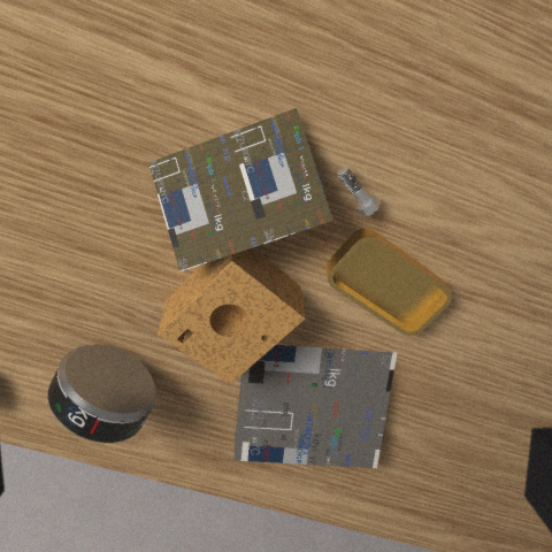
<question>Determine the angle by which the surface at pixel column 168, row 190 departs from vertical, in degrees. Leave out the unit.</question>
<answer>55</answer>
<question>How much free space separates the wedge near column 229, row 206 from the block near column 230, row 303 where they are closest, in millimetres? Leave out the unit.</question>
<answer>5</answer>
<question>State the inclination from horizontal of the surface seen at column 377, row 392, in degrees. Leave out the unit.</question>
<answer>11</answer>
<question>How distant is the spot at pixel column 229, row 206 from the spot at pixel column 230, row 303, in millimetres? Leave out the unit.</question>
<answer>73</answer>
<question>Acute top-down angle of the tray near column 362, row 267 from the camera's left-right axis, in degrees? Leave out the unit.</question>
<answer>37</answer>
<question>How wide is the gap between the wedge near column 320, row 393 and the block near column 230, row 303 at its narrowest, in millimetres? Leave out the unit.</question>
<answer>4</answer>
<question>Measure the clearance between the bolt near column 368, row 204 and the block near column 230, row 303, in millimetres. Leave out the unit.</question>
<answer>79</answer>
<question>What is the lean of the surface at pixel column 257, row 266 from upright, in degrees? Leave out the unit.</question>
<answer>0</answer>
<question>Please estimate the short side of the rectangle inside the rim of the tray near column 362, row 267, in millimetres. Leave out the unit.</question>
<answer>47</answer>
